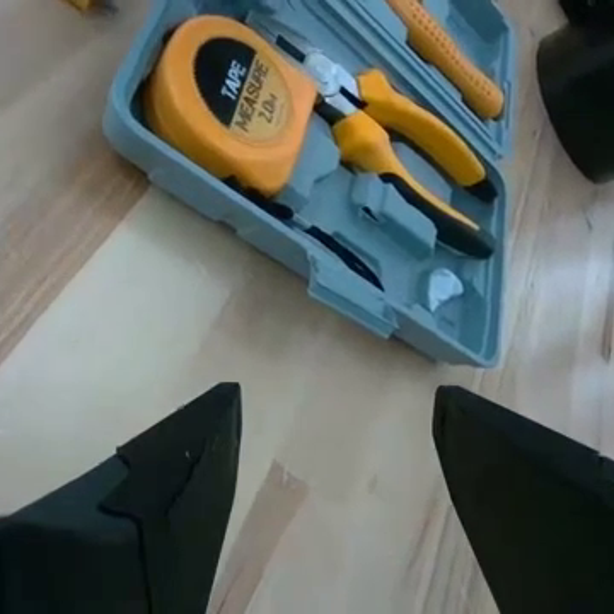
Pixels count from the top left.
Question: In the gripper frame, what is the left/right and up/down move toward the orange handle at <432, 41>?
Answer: Right by 62 mm / up by 92 mm.

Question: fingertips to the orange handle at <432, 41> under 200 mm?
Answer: No.

